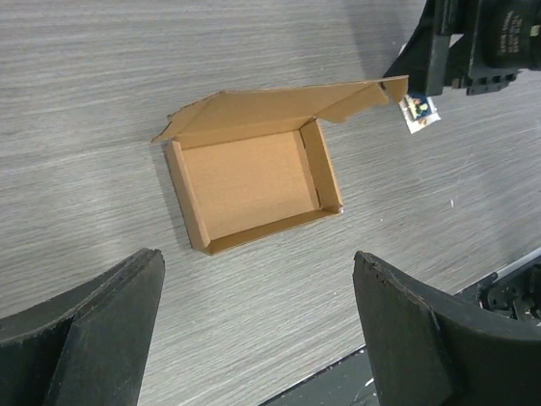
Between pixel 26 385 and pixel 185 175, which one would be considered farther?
pixel 185 175

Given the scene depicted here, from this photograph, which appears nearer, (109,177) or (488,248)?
(109,177)

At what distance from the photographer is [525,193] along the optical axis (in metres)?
0.505

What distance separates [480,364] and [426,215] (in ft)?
1.242

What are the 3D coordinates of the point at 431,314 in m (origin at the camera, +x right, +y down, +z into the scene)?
(0.035, 0.024, 0.082)

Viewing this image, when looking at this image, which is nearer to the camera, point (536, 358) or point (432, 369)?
point (536, 358)

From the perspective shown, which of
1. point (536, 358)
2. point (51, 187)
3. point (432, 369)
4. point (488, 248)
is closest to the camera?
point (536, 358)

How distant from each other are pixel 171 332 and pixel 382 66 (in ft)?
1.126

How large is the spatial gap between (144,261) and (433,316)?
0.089 meters

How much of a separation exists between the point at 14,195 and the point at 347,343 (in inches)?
11.53

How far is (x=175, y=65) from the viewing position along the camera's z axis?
0.309 metres

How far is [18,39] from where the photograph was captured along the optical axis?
259 mm

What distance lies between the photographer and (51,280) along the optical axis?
248 millimetres

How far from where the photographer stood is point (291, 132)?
0.350 meters

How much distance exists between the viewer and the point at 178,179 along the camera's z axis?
283 millimetres

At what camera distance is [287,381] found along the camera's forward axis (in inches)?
12.35

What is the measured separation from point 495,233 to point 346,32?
0.984ft

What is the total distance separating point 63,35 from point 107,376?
26.8 centimetres

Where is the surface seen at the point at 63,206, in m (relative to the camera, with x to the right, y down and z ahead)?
(-0.143, 0.003, 0.257)

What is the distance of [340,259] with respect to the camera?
0.355 metres

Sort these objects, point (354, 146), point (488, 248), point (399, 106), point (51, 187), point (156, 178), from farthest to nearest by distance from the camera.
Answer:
point (488, 248) → point (399, 106) → point (354, 146) → point (156, 178) → point (51, 187)

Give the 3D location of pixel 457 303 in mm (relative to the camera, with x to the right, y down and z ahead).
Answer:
(45, 24, 90)

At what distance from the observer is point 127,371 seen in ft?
0.352
